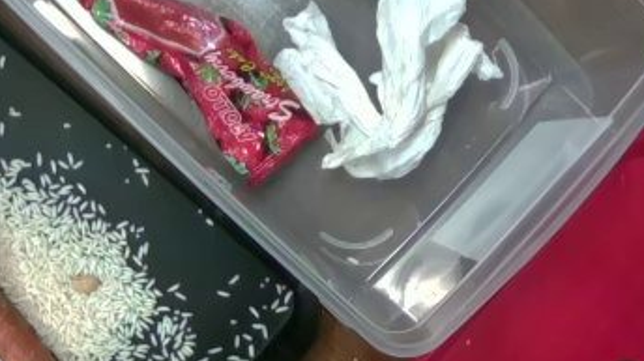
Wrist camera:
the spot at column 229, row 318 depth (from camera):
31.6 cm
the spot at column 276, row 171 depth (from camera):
31.9 cm
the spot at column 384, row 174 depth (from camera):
31.0 cm
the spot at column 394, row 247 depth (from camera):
32.3 cm
